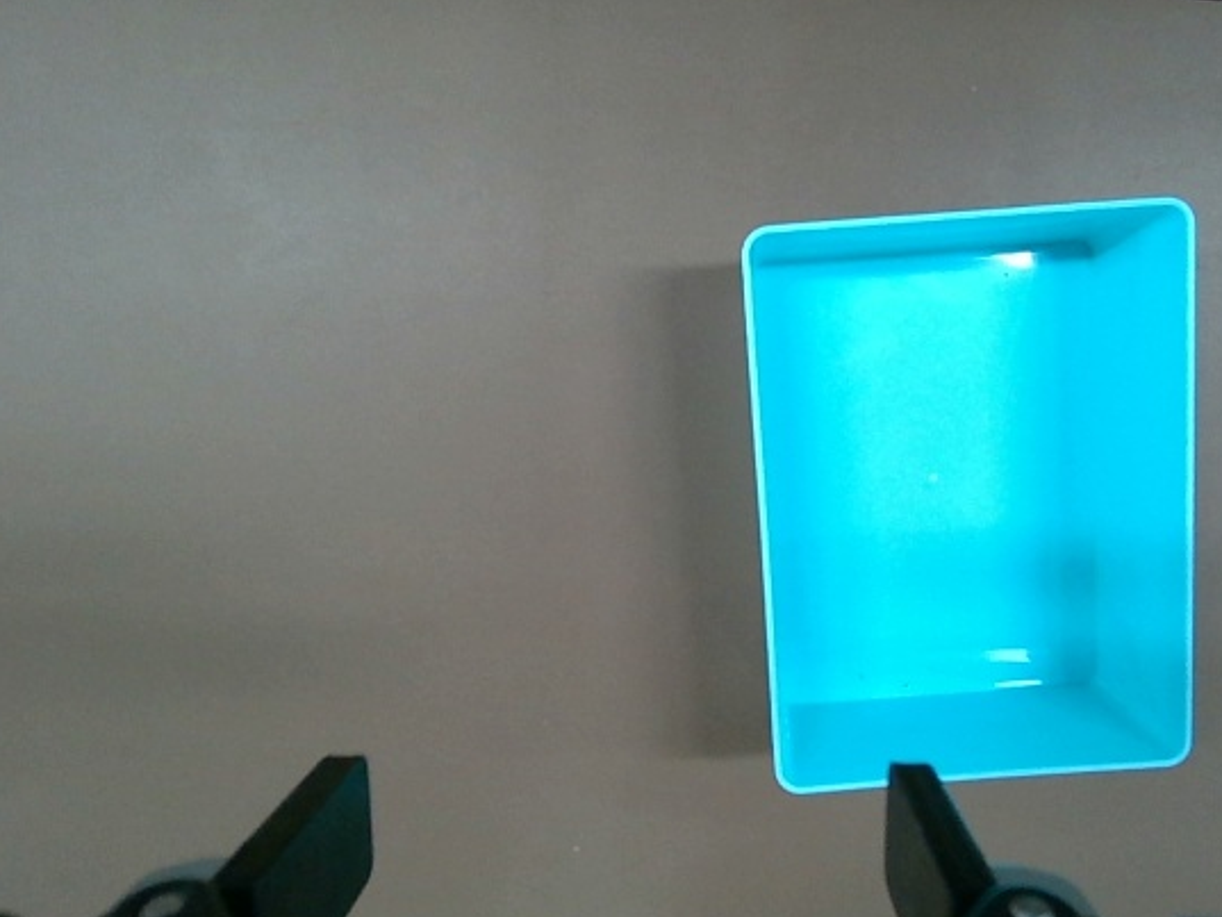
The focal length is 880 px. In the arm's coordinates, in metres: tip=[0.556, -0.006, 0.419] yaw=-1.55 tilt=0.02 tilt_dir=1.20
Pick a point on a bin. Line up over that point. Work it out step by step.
Bin: pixel (968, 217)
Spot straight below the gripper: (682, 481)
Offset right in the picture ≈ 0.156 m
Offset up in the picture ≈ 0.154 m
Picture right, in the arm's axes = (cos(yaw), sin(yaw)) = (cos(-1.55), sin(-1.55)) = (0.021, -1.000)
Picture up, in the arm's axes = (-sin(yaw), cos(yaw)) = (1.000, 0.021)
Move = offset right × picture right + offset up × picture up = 0.156 × (0.021, -1.000) + 0.154 × (1.000, 0.021) = (0.157, -0.153) m
New position = tip + move = (0.556, -0.006) + (0.157, -0.153) = (0.713, -0.159) m
Length of the move = √(0.157² + (-0.153)²) = 0.219 m
Lined up already (within 0.02 m)? 0.219 ≥ 0.02, so no
